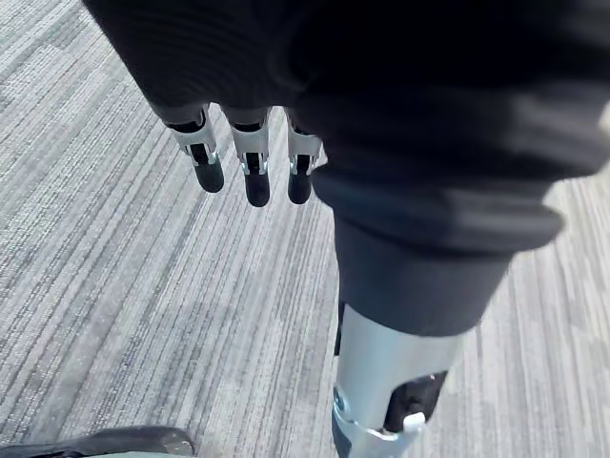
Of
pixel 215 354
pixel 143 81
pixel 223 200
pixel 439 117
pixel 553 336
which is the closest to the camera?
pixel 439 117

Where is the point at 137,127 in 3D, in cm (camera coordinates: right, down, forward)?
(-23.9, -15.1, 39.6)

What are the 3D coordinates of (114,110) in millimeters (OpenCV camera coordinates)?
(-266, -172, 391)

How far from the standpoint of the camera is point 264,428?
1.112ft

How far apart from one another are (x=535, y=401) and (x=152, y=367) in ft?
2.19

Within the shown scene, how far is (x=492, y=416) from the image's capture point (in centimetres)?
49.3

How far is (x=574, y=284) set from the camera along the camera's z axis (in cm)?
74.5

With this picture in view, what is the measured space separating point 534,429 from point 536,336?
7.12 inches

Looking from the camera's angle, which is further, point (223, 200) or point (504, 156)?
point (223, 200)

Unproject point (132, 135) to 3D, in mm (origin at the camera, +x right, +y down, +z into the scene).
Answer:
(-240, -136, 389)

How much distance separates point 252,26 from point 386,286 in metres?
0.06

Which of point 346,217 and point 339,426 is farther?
point 339,426

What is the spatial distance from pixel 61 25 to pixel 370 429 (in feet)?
1.96

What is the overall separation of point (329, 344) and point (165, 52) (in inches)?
15.48

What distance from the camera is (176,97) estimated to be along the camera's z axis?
2.97 inches

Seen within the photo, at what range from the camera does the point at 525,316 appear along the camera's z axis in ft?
2.03

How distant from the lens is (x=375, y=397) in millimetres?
81

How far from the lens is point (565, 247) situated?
0.78 meters

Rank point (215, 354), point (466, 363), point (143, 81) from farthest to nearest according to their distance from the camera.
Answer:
point (466, 363), point (215, 354), point (143, 81)

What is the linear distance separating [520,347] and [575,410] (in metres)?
0.19

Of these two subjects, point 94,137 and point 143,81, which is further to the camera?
point 94,137

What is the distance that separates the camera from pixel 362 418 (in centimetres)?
8.6

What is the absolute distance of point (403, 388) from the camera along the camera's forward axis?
78 millimetres
